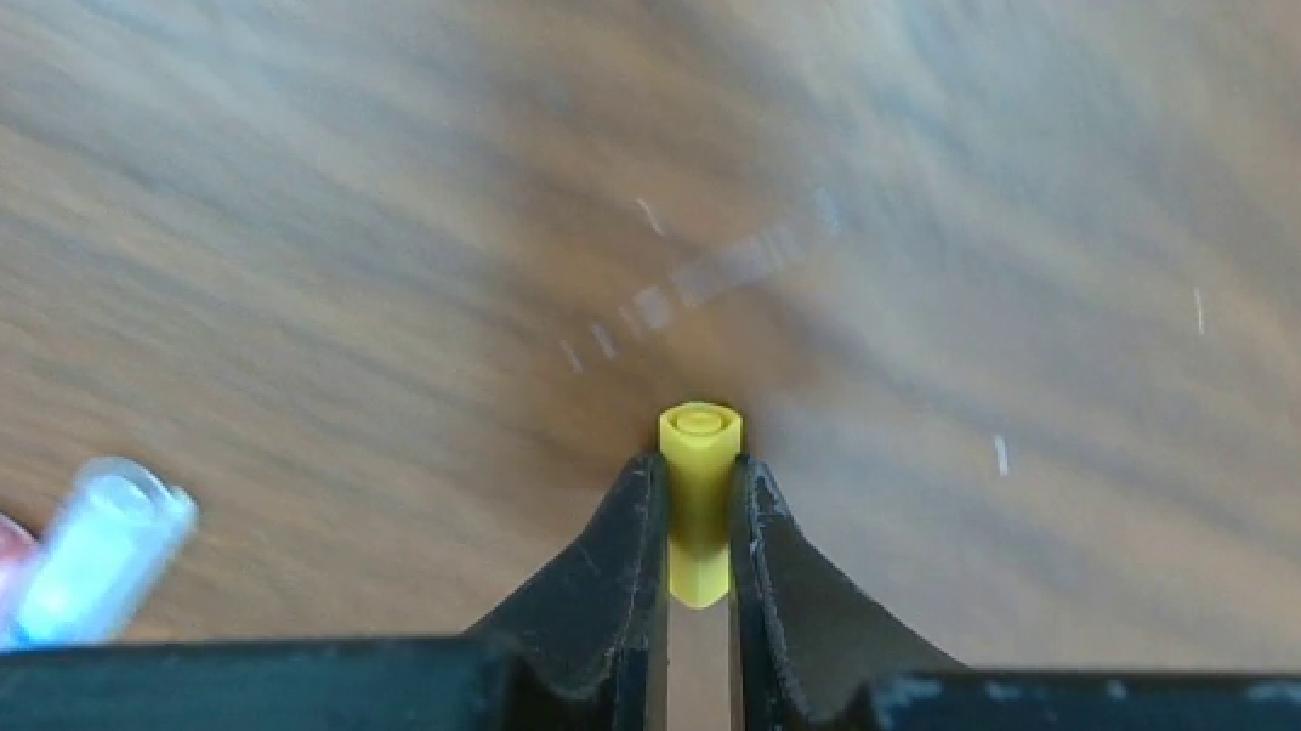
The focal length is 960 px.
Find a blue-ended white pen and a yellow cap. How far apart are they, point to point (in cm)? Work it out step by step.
Blue-ended white pen: at (120, 530), depth ~ 13.9 cm
Yellow cap: at (697, 435), depth ~ 14.0 cm
Offset in the image plane ~ 8.6 cm
Depth offset = 14.0 - 13.9 = 0.1 cm
Distance = sqrt(offset in the image plane**2 + depth offset**2) = sqrt(8.6**2 + 0.1**2) = 8.6 cm
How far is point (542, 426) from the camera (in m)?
0.147
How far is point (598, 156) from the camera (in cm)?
12.9
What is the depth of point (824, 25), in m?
0.124
